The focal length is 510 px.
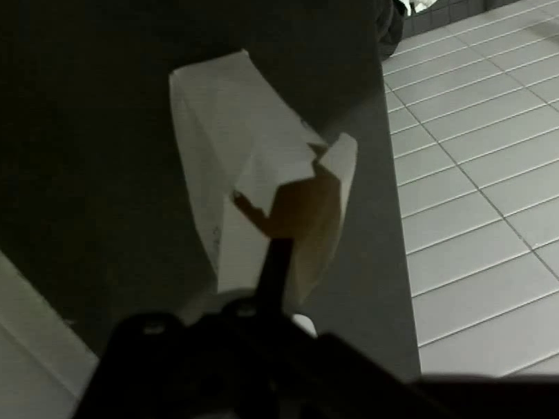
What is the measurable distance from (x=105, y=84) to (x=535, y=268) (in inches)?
24.38

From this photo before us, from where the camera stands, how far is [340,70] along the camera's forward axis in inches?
9.22

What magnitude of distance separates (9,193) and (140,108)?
73mm

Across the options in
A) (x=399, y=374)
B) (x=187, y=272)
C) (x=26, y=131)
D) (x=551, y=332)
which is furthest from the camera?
(x=551, y=332)

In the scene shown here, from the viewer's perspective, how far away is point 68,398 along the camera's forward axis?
28.5 centimetres

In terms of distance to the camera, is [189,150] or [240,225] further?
[189,150]

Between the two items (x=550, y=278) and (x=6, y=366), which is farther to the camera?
(x=550, y=278)

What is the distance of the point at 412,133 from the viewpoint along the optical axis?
0.956 m

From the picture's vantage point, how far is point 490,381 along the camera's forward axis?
92mm

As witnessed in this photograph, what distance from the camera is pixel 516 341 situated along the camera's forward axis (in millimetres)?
592

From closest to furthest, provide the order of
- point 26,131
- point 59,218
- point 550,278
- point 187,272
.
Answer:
point 26,131
point 59,218
point 187,272
point 550,278

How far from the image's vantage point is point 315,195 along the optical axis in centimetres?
15.7

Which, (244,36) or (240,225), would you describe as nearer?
(240,225)

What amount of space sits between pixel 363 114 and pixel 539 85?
0.868 meters

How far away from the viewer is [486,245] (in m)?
0.709

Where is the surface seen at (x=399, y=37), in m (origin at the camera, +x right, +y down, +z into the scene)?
(0.279, -0.402, 1.154)

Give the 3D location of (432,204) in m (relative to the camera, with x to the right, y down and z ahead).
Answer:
(0.249, -0.008, 0.801)

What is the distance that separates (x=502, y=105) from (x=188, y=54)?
87.2 centimetres

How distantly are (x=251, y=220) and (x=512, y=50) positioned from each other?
1.111 metres

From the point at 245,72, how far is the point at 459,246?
0.597 metres

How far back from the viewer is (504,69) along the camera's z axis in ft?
3.382

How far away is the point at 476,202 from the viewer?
775 mm

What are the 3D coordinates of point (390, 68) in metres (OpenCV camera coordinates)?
(0.259, -0.331, 1.163)
